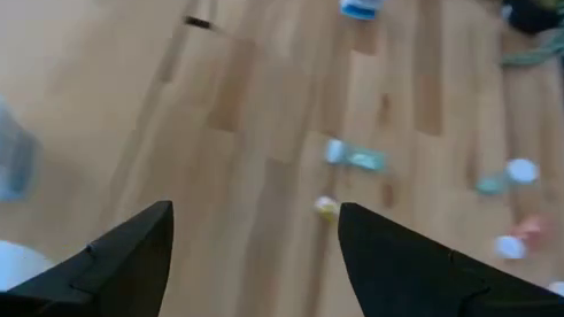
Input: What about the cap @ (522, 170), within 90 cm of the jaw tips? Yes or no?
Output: yes
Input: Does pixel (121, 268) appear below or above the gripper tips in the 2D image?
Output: below
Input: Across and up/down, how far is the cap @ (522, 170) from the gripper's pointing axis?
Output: right 31.1 cm; down 9.9 cm
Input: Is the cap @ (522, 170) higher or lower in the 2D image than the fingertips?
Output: higher
